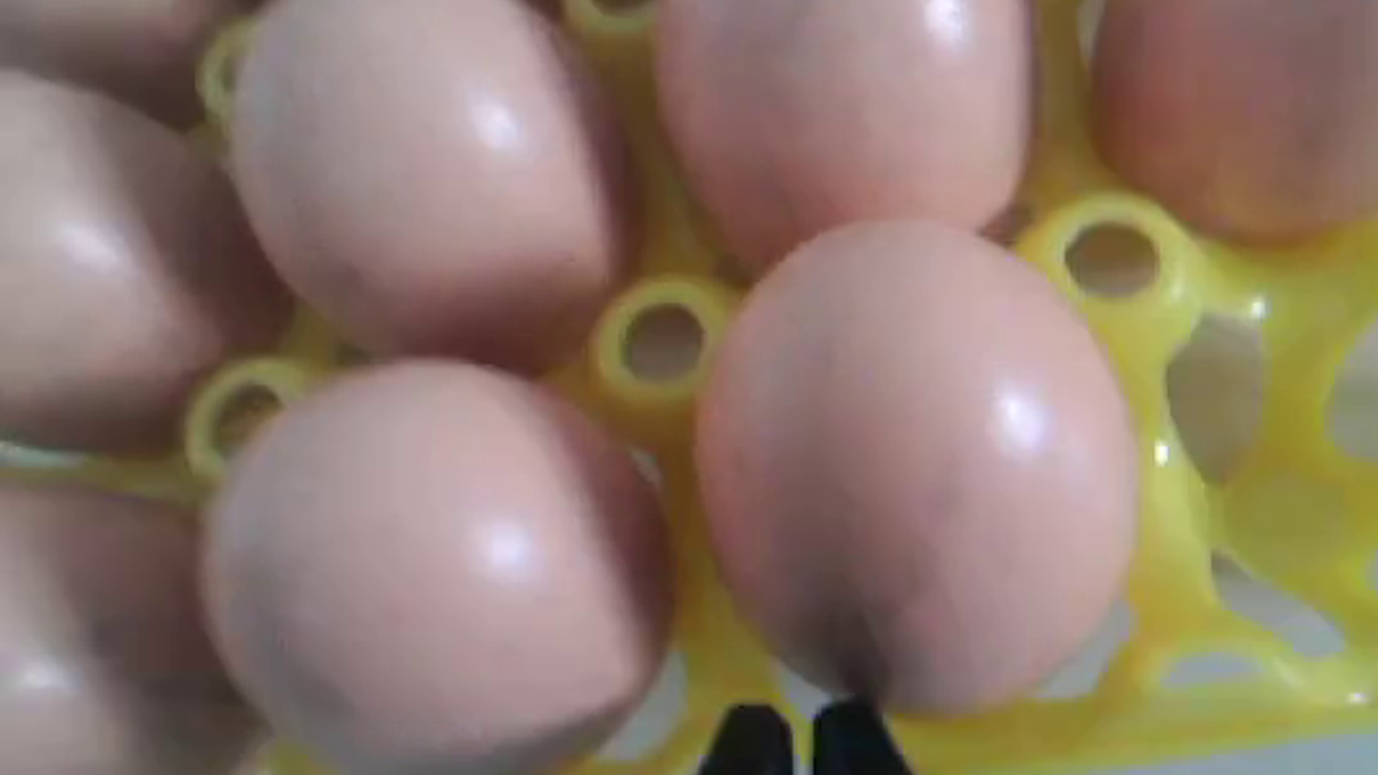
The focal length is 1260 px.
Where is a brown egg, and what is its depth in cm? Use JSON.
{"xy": [848, 32], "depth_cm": 12.2}
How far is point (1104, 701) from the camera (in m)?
0.13
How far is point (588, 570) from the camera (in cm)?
11.9
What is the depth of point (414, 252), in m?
0.13
